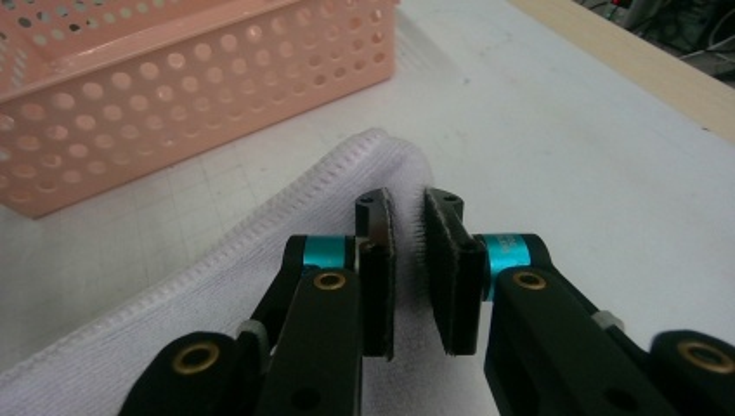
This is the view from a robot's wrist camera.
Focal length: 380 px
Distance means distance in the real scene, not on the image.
* **Euclidean distance the spot at (66, 44) to the spot at (99, 305):** 275 millimeters
* **camera depth of the spot at (99, 305):** 204 millimeters
* **deeper object, the spot at (631, 366) vs the spot at (196, 97):** the spot at (196, 97)
